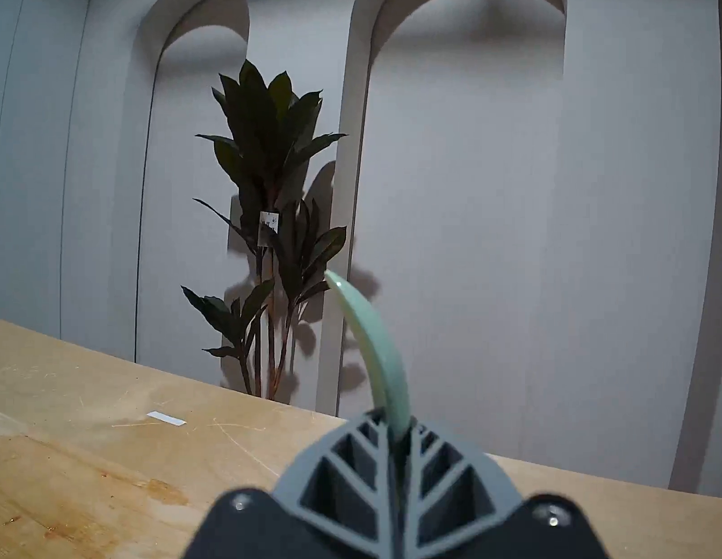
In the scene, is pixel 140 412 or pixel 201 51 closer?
pixel 140 412

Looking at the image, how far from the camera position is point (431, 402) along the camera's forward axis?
1.732 metres

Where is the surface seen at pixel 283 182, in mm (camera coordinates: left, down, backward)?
(287, -358, -1632)

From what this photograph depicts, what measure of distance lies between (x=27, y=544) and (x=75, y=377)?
0.352m

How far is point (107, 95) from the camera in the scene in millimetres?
2236

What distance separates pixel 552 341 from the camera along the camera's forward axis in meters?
1.375

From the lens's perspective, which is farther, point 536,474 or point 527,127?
point 527,127

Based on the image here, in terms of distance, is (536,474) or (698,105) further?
(698,105)

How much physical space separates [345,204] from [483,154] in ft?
1.905

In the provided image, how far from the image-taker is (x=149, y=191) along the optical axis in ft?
7.799

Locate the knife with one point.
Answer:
(375, 343)

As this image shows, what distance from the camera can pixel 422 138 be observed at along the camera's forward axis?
174.6 cm

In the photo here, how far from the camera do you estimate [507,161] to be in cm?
160.5

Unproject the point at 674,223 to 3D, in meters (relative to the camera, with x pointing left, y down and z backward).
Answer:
(-0.950, -0.177, -1.211)

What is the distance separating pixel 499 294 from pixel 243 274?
105.6 cm

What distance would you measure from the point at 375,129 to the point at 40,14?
76.14 inches

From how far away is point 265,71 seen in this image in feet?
5.984

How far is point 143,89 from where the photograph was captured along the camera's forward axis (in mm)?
2303
